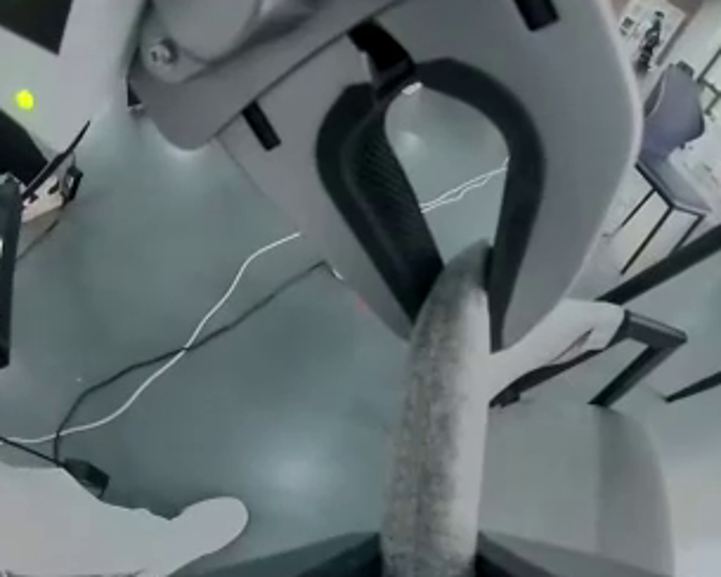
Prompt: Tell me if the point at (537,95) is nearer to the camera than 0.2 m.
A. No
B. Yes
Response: B

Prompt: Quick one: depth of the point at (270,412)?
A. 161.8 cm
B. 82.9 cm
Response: B

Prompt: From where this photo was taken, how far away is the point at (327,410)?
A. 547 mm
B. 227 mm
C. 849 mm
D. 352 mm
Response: C

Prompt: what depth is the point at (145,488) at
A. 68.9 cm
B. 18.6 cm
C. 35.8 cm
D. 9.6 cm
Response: A

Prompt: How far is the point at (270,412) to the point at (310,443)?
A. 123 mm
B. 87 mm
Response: A

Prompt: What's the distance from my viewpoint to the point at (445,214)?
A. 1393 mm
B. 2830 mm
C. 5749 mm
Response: A

